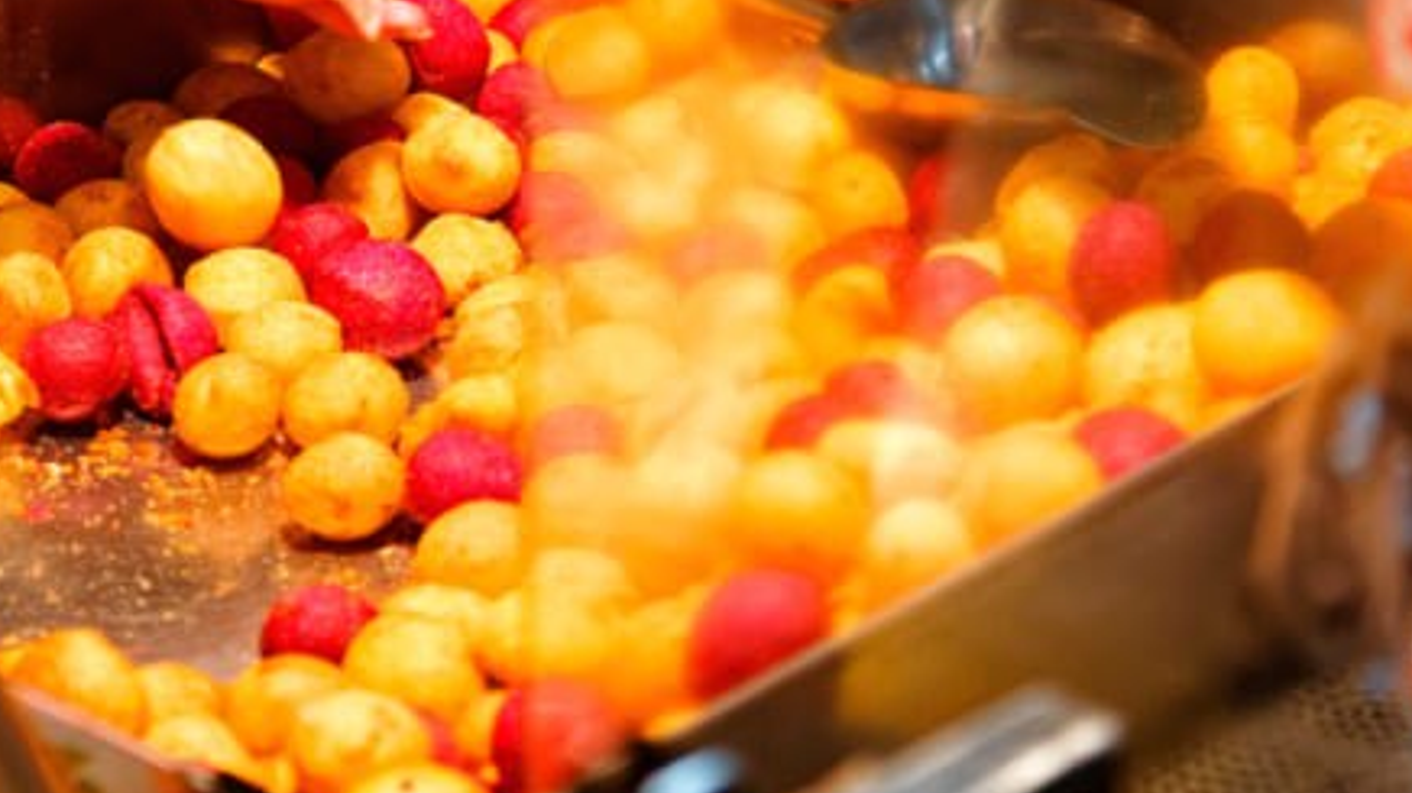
The vector from the metal scoop @ column 992, row 53 to the orange fried ball @ column 1261, row 331 has a length of 9 inches.
The depth of the spot at column 937, row 234 is 39 inches.
Out of the metal scoop @ column 992, row 53 and the spot at column 205, row 244, closest to the camera is the metal scoop @ column 992, row 53.
The depth of the orange fried ball @ column 1261, row 331 is 38 inches.
Out of the spot at column 474, row 17 and the spot at column 1028, row 467, closest to the camera is the spot at column 1028, row 467.
